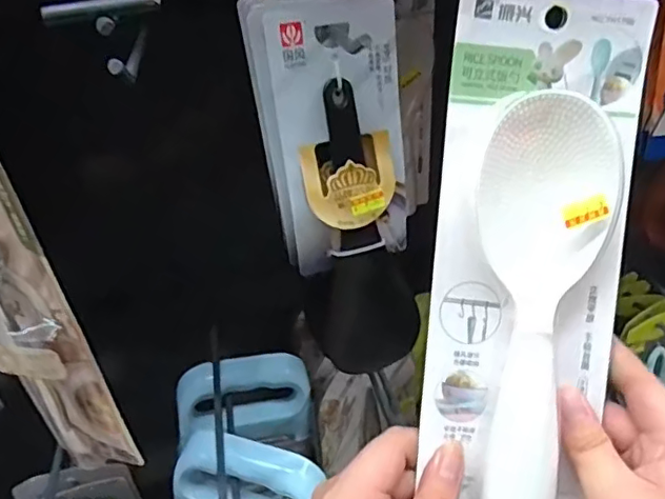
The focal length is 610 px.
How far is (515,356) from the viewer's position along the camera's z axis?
28.9cm

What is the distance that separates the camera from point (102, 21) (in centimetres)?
21.7

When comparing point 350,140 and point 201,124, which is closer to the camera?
point 350,140

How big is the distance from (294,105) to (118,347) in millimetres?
439

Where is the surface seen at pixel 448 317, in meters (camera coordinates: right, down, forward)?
(0.058, 0.034, 0.305)

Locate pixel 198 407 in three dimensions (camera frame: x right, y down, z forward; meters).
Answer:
(-0.124, 0.146, 0.572)

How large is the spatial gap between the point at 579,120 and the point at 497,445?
0.521ft

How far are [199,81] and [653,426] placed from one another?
20.42 inches

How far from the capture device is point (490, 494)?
29.3cm

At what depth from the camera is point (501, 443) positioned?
292 millimetres

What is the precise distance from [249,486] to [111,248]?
29.4 cm

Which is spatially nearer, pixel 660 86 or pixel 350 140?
pixel 350 140

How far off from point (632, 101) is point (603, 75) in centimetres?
2.0

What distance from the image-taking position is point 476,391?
0.310m

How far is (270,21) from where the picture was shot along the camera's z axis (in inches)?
12.81

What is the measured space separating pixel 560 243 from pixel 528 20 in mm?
107

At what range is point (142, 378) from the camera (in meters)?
0.704

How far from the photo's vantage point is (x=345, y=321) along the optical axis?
1.300ft

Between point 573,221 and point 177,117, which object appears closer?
point 573,221

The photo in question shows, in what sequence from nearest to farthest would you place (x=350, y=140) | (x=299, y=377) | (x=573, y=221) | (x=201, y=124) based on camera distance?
(x=573, y=221), (x=350, y=140), (x=299, y=377), (x=201, y=124)

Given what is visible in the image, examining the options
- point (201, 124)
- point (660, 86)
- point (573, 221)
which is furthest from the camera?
point (201, 124)

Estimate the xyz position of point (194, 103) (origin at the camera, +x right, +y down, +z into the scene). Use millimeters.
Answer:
(-142, -150, 637)

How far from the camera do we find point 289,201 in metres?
0.372
